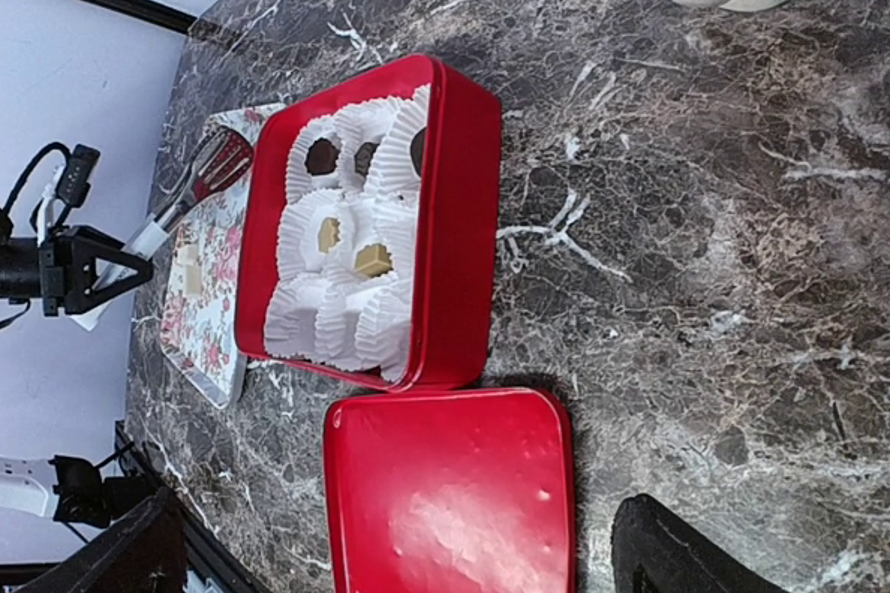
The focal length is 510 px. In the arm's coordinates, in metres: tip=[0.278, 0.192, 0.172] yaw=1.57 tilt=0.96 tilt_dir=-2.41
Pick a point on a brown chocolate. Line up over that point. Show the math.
Brown chocolate: at (322, 154)
Going straight down, the gripper lands at: (646, 437)
Error right in the image ≈ -0.219 m
Error up in the image ≈ 0.200 m
Image right, in the arm's axes = (cos(yaw), sin(yaw)) = (cos(1.57), sin(1.57)) = (0.001, 1.000)
Image up, in the arm's axes = (-sin(yaw), cos(yaw)) = (-1.000, 0.001)
Move = error right × image right + error up × image up = -0.219 × (0.001, 1.000) + 0.200 × (-1.000, 0.001) = (-0.200, -0.219) m
Goal = tip + move = (0.278, 0.192) + (-0.200, -0.219) = (0.078, -0.027) m
Distance to move = √((-0.200)² + (-0.219)²) = 0.297 m
Already lined up (within 0.02 m)? 0.297 ≥ 0.02, so no
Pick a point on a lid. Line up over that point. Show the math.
Lid: at (451, 481)
Going straight down, the gripper lands at: (646, 437)
Error right in the image ≈ -0.115 m
Error up in the image ≈ -0.029 m
Image right, in the arm's axes = (cos(yaw), sin(yaw)) = (cos(1.57), sin(1.57)) = (0.001, 1.000)
Image up, in the arm's axes = (-sin(yaw), cos(yaw)) = (-1.000, 0.001)
Move = error right × image right + error up × image up = -0.115 × (0.001, 1.000) + (-0.029) × (-1.000, 0.001) = (0.029, -0.115) m
Goal = tip + move = (0.278, 0.192) + (0.029, -0.115) = (0.307, 0.077) m
Distance to move = √(0.029² + (-0.115)²) = 0.119 m
Already lined up (within 0.02 m)? 0.119 ≥ 0.02, so no
